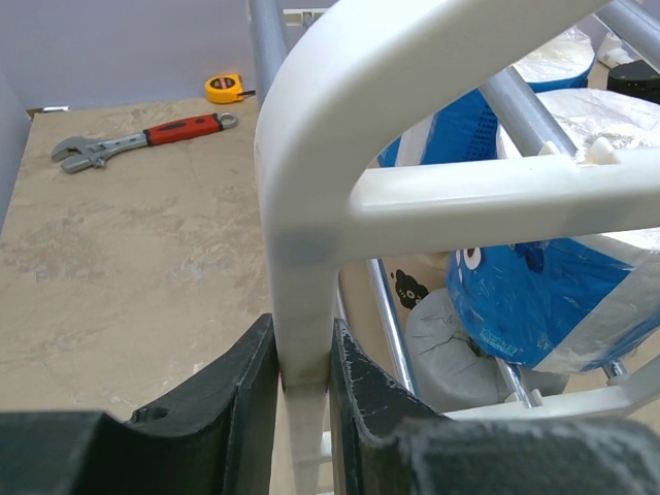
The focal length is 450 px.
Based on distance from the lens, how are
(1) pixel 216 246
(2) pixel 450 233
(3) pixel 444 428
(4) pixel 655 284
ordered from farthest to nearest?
(1) pixel 216 246
(4) pixel 655 284
(2) pixel 450 233
(3) pixel 444 428

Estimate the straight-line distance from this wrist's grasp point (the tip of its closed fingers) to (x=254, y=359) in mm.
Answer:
49

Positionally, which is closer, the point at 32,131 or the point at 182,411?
the point at 182,411

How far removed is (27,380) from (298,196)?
18.03 inches

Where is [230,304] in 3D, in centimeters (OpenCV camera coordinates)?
(-10.7, 6.1, 47.5)

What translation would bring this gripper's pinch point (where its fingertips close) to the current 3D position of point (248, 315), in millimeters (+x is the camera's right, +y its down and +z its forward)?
(-78, 46, 319)

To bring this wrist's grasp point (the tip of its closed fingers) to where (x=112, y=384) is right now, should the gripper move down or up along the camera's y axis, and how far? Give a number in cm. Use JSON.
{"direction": "down", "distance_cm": 10.3}

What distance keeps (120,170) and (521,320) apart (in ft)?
1.83

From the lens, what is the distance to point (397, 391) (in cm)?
8.4

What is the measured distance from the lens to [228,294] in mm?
482

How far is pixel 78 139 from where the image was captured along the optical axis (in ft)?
2.02

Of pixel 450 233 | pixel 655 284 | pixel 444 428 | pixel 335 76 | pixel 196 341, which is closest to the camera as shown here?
pixel 444 428

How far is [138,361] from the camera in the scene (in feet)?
1.41

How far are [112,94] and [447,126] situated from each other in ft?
2.05

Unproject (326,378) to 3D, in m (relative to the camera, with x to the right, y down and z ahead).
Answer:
(-0.001, 0.037, 0.125)

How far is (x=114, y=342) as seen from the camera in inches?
17.30

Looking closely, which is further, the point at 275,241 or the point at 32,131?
the point at 32,131

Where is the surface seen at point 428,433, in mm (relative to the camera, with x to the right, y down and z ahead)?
(7, 14, 32)

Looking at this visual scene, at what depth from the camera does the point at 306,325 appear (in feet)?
0.34

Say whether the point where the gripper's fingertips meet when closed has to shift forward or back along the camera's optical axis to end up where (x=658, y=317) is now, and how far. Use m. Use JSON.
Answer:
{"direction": "forward", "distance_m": 0.033}

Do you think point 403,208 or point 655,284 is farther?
point 655,284

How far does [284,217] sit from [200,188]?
0.54 meters

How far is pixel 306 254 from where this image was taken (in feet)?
0.28

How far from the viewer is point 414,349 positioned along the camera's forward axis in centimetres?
30.6

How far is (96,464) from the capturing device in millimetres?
32

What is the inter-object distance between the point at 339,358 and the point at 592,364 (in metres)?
0.17

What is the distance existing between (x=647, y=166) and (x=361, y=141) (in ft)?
0.20
